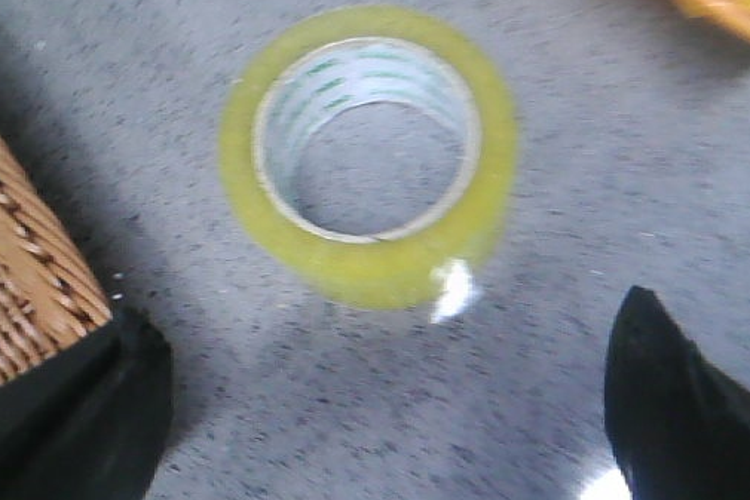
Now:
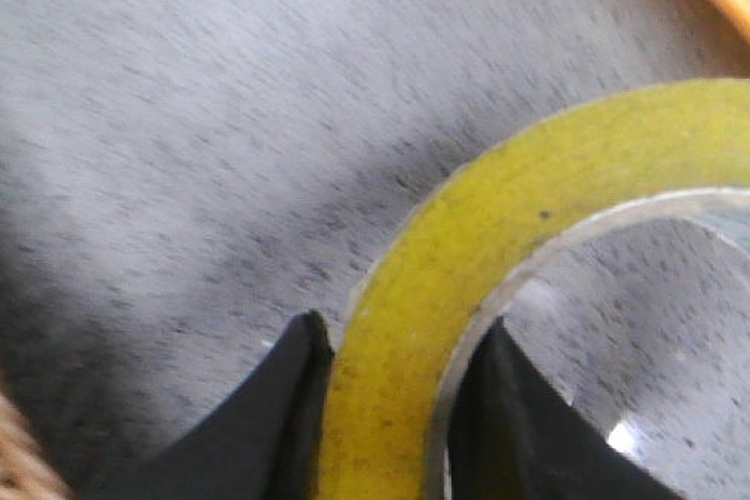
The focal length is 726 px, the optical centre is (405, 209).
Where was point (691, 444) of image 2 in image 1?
hidden
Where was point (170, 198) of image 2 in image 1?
[117, 37]
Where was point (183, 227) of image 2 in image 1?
[126, 56]
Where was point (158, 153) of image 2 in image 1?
[110, 9]
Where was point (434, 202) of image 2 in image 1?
moved
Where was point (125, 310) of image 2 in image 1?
[81, 113]
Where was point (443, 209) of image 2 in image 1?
moved
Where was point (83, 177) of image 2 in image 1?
[57, 28]
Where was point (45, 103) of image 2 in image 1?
out of view
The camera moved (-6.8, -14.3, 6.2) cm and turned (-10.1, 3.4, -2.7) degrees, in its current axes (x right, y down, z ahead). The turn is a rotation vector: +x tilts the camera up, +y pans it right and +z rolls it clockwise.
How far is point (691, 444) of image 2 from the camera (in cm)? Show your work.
Same point in image 1: hidden, so can't triangulate
Depth ≈ 23.7 cm
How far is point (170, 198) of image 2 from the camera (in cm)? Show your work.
Same point in image 1: (117, 37)
Lens distortion: small
Corrected for the turn = (117, 37) rotated by (10.1, -3.4, 2.7) degrees = (58, -129)
Shift in y = -129 − 198 = -327 px
Pixels from centre = -129 − 209 = -338 px
Depth = (focal length × move down − pixels from centre × move ahead) ÷ shift = (726 × (-14.3) − (-338) × 6.2) ÷ (-327) = (-10381.8 − (-2095.6)) ÷ (-327) = -8286.2 ÷ (-327) = 25.3 cm
